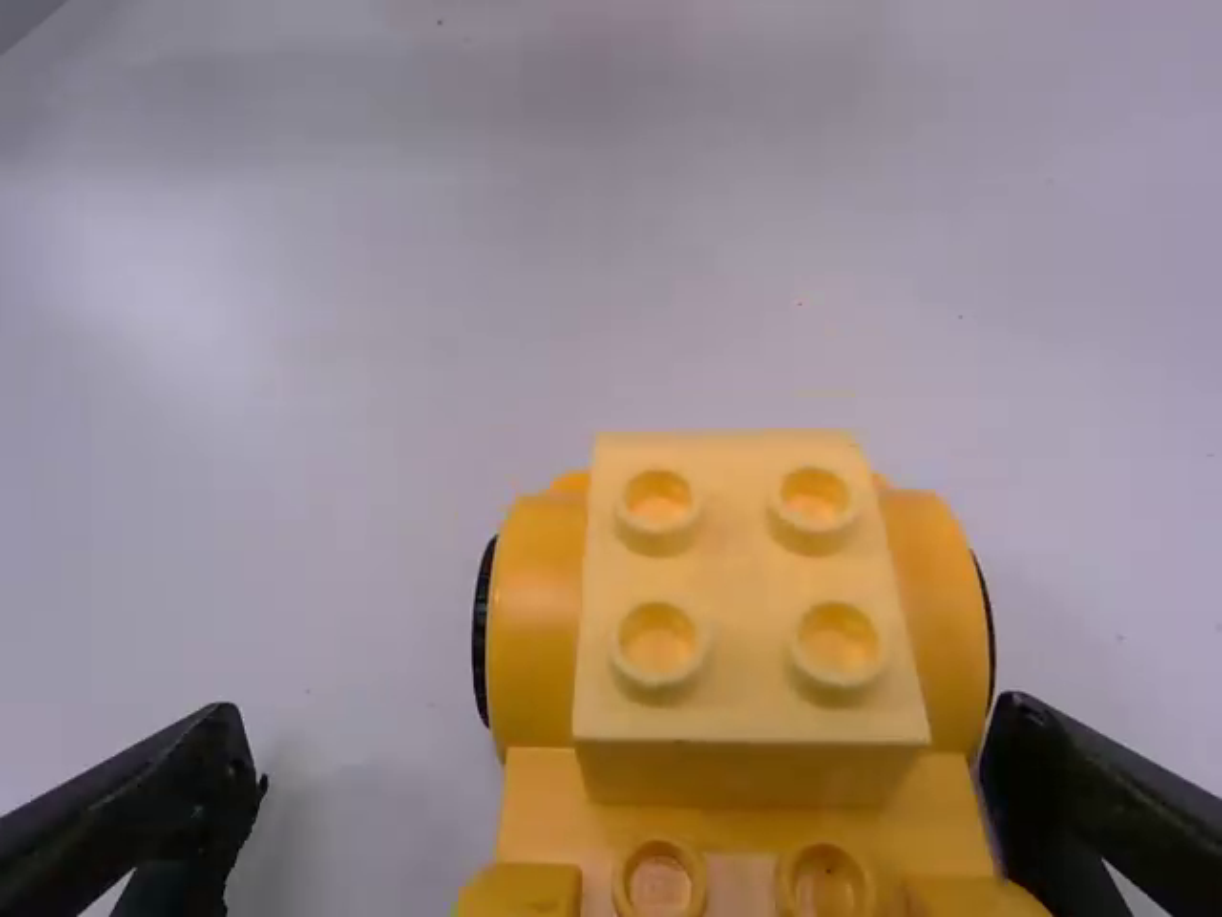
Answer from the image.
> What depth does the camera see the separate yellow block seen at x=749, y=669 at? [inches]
Roughly 2.7 in.
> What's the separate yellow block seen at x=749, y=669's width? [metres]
Roughly 0.031 m.
